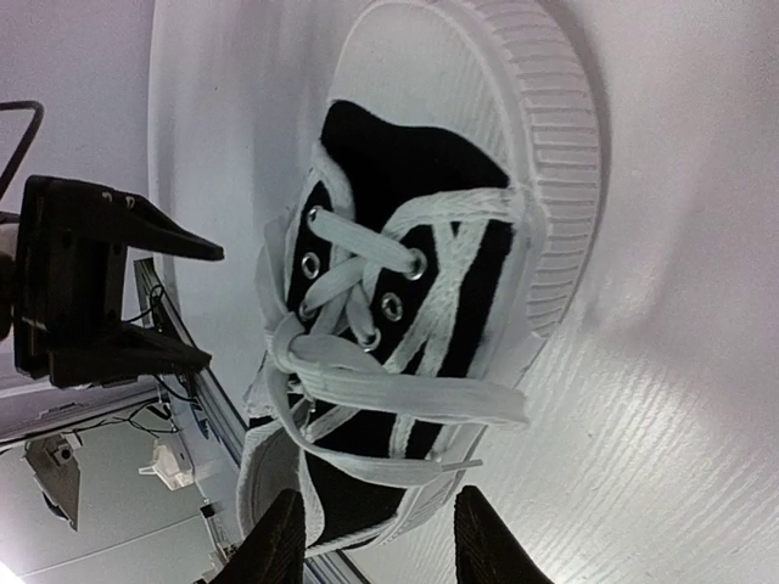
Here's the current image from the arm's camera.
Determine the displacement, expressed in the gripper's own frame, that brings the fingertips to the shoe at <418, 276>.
right by 8mm, up by 42mm, forward by 40mm

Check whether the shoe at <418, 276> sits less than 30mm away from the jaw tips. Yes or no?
no

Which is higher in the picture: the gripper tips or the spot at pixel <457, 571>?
the gripper tips

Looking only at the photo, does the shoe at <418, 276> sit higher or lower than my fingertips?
higher

